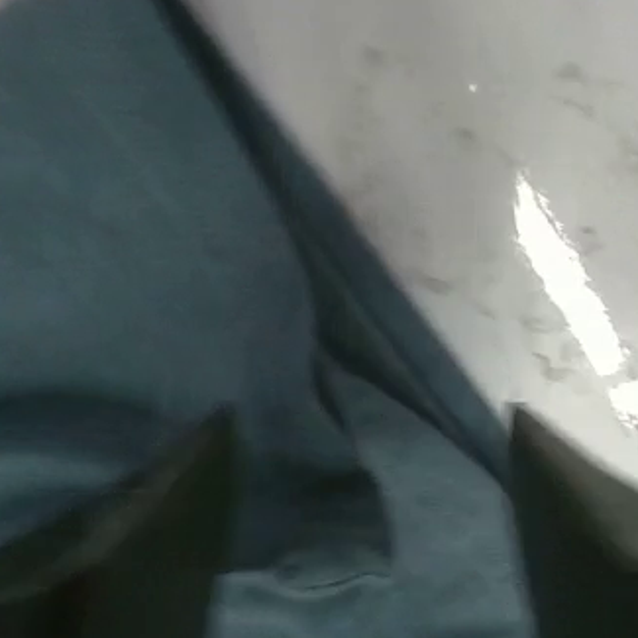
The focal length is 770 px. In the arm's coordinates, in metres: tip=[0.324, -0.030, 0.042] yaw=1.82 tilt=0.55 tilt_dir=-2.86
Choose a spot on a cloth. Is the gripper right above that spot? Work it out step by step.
Cloth: at (53, 250)
Where the gripper would land: (373, 374)
Offset right in the image ≈ -0.069 m
Offset up in the image ≈ 0.030 m
Image right, in the arm's axes = (cos(yaw), sin(yaw)) = (cos(1.82), sin(1.82)) = (-0.247, 0.969)
Image up, in the arm's axes = (-sin(yaw), cos(yaw)) = (-0.969, -0.247)
Move = offset right × image right + offset up × image up = -0.069 × (-0.247, 0.969) + 0.030 × (-0.969, -0.247) = (-0.012, -0.074) m
Target = tip + move = (0.324, -0.030) + (-0.012, -0.074) = (0.312, -0.104) m
Length of the move = √((-0.012)² + (-0.074)²) = 0.075 m
Lined up (within 0.02 m)? 0.075 ≥ 0.02, so no
